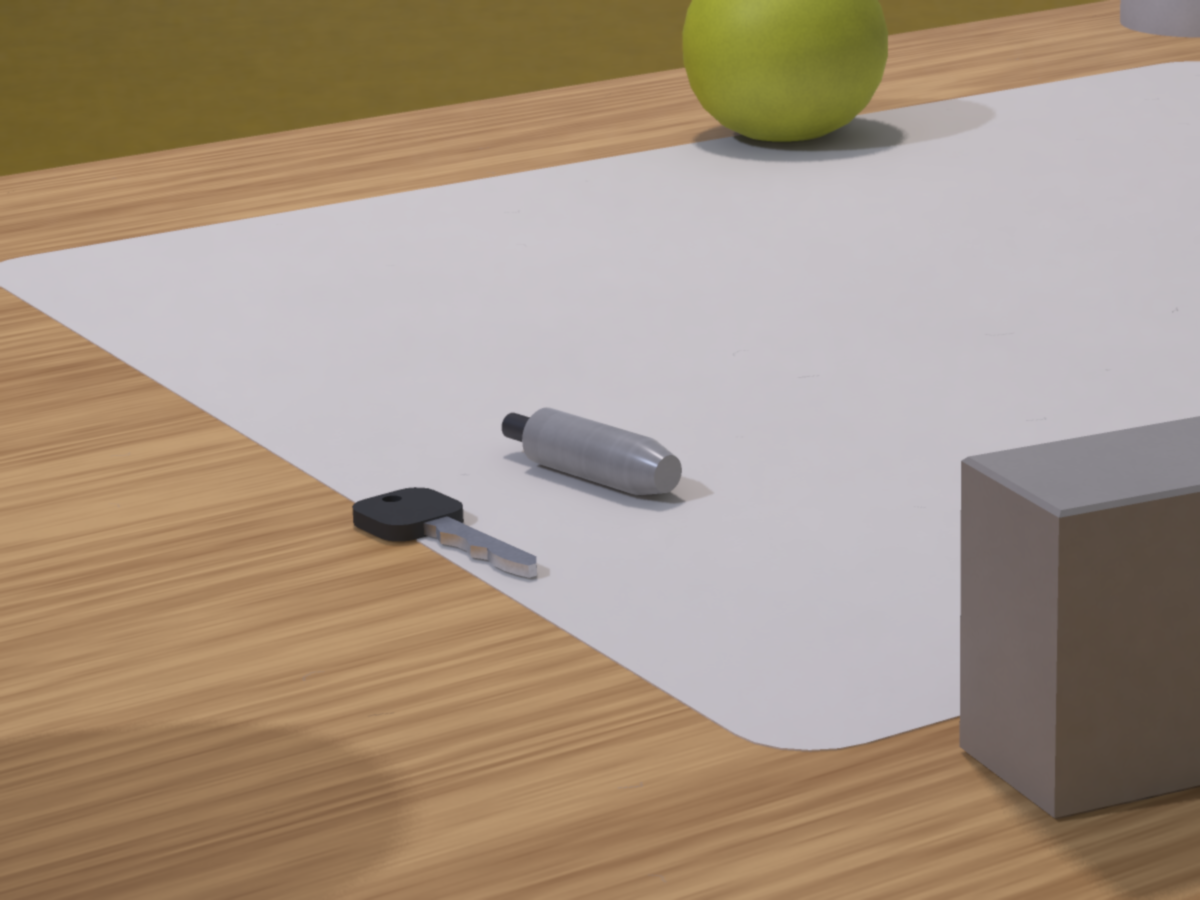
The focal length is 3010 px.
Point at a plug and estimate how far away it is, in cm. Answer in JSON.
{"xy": [595, 451], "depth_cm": 60.6}
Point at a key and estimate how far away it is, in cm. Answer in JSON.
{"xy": [438, 522], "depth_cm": 58.6}
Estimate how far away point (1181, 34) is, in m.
1.033
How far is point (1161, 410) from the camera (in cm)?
64.6
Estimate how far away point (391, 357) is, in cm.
70.3
